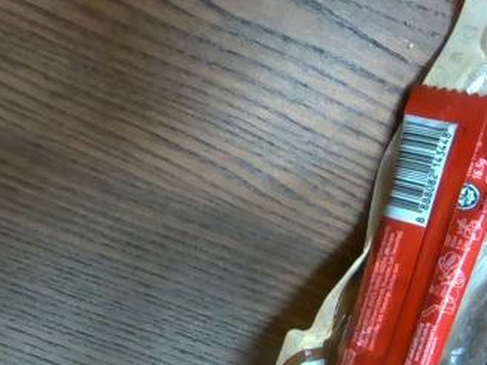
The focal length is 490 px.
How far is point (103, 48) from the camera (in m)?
0.149
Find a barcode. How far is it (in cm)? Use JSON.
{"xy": [426, 134], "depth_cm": 14.8}
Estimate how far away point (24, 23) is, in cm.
14.6
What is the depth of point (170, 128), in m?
0.156
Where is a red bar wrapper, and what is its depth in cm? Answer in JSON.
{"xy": [462, 130], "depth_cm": 14.4}
